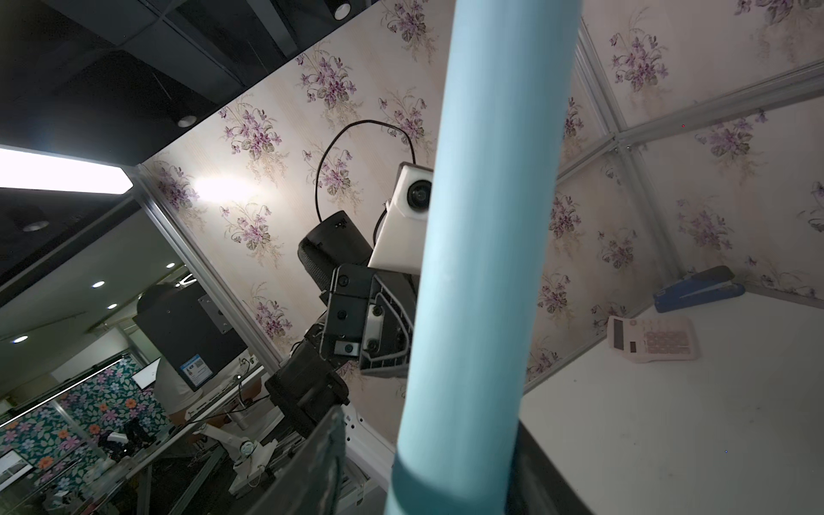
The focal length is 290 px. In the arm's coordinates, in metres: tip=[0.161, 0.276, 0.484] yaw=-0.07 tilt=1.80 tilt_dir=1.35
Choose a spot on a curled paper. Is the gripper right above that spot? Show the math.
Curled paper: at (491, 224)
Going straight down, the gripper lands: below the image
Error right in the image ≈ 0.046 m
Error up in the image ≈ -0.020 m (as if seen from straight overhead; perspective puts the point's pixel above the landing spot)
Image right, in the arm's axes = (cos(yaw), sin(yaw)) = (cos(-0.07), sin(-0.07)) = (0.998, -0.070)
Image up, in the arm's axes = (-sin(yaw), cos(yaw)) = (0.070, 0.998)
Move = error right · image right + error up · image up = 0.046 · (0.998, -0.070) + (-0.020) · (0.070, 0.998) = (0.045, -0.023) m
New position = tip + move = (0.161, 0.276) + (0.045, -0.023) = (0.206, 0.253) m
Distance to move = √(0.045² + (-0.023)²) = 0.051 m
Lined up (within 0.02 m)? 0.051 ≥ 0.02, so no
